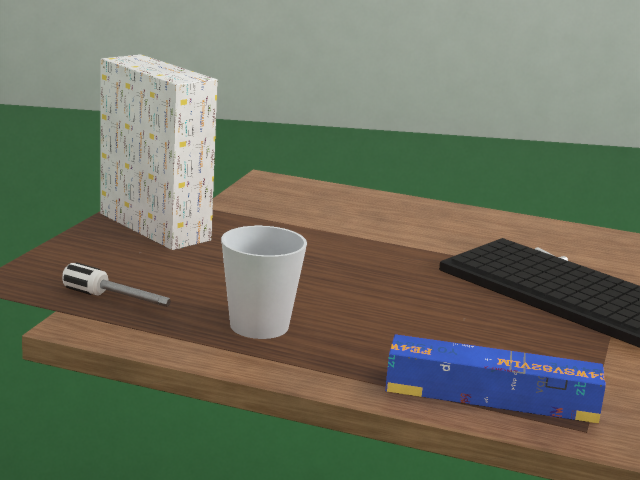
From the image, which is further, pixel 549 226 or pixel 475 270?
pixel 549 226

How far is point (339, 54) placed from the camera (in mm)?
4503

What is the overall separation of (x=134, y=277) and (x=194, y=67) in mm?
3397

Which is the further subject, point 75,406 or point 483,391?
point 75,406

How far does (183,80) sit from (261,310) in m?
0.32

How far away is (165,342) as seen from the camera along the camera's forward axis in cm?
108.1

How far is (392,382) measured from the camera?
1.01 meters

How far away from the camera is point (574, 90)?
4.56 m

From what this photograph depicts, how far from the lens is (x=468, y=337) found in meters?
1.14

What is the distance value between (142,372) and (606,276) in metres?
0.56

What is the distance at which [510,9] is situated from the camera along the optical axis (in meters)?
4.44

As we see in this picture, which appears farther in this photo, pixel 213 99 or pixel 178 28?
pixel 178 28

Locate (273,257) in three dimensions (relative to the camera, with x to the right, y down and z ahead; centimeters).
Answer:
(-4.5, 1.7, 105.8)

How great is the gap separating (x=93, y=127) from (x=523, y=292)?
3.35m

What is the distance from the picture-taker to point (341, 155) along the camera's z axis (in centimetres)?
421.7

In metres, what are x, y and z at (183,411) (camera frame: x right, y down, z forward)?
(-0.290, 0.364, 2.320)

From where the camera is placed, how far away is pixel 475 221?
4.883 feet
